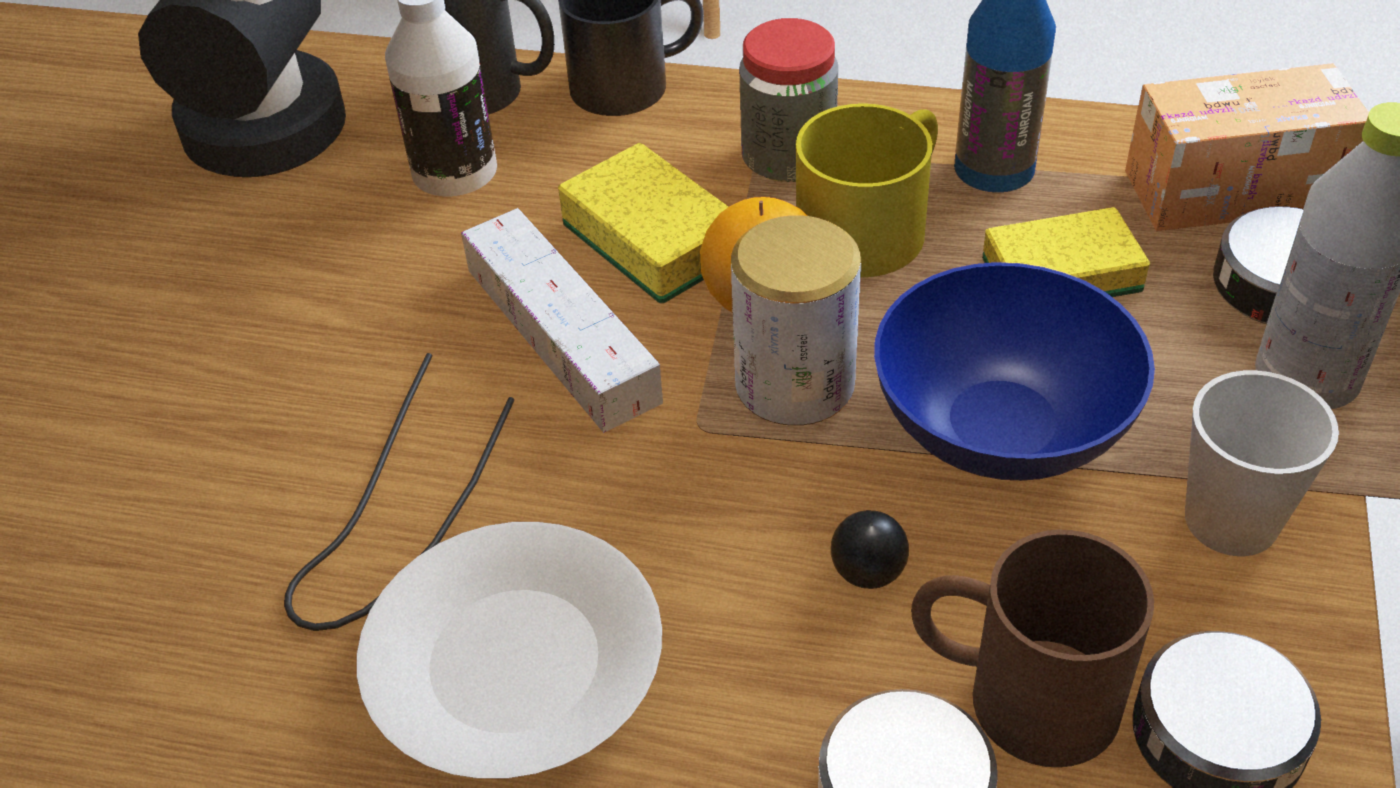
Tell me the distance from the viewpoint to the surface at (30,701). Give it in centimetres. Roughly is fine.
Close to 81 cm.
Of the two, the ball at (869,549) and the sponge at (1075,249), which one is farther back?
The sponge sits farther back.
What's the z-distance of the surface at (1206,595) from the camera (centimetres)? Roughly is fine.
83 cm, roughly.
In this picture, how far from the camera is the box at (1239,142) (centimetres)? Roughly is fine.
It's roughly 98 cm from the lens.
Give the depth of the jar at (783,91) relative to the camera. Give it in centimetres. Roughly is fine.
I'd estimate 102 cm.
